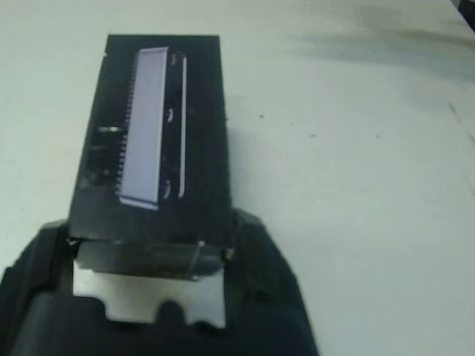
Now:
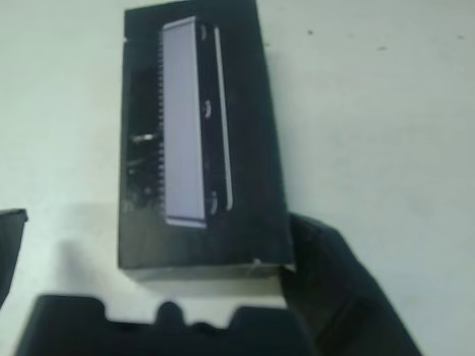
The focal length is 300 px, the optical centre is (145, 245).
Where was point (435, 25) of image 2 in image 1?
[359, 126]
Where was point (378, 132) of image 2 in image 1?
[299, 194]
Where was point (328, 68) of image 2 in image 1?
[270, 143]
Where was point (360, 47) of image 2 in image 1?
[297, 133]
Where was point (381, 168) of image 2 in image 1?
[296, 219]
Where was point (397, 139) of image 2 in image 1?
[312, 201]
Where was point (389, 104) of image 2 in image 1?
[310, 175]
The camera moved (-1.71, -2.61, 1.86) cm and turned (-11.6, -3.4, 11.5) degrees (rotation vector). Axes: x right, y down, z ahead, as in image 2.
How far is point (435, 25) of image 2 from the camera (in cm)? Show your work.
In image 1: (359, 126)
Lens distortion: too large to triangulate
Estimated depth ≈ 12.8 cm
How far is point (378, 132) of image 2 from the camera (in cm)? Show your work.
In image 1: (299, 194)
Lens distortion: small
With the camera's turn undone = (299, 194) rotated by (11.6, 3.4, -11.5) degrees = (313, 90)
Disparity in x = 313 − 378 = -65 px
Pixels from centre = 313 − 145 = 168 px
Depth = (focal length × move right − pixels from centre × move ahead) / disparity = (300 × (-1.71) − 168 × 1.86) / (-65) = (-513 − 312.48) / (-65) = -825.48 / (-65) = 12.7 cm
